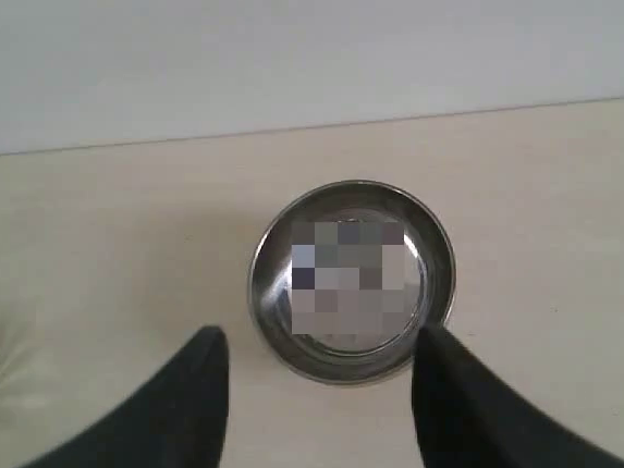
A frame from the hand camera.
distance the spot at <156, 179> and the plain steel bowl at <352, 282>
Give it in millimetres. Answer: The distance is about 225 millimetres.
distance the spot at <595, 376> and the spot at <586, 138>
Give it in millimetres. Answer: The distance is about 173 millimetres.
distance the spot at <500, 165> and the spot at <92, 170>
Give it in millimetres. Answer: The distance is about 388 millimetres.
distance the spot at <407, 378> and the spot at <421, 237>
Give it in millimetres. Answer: The distance is about 99 millimetres.
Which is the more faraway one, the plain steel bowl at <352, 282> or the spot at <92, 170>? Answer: I'd go with the spot at <92, 170>.
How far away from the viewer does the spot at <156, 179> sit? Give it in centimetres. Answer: Its depth is about 51.2 centimetres.
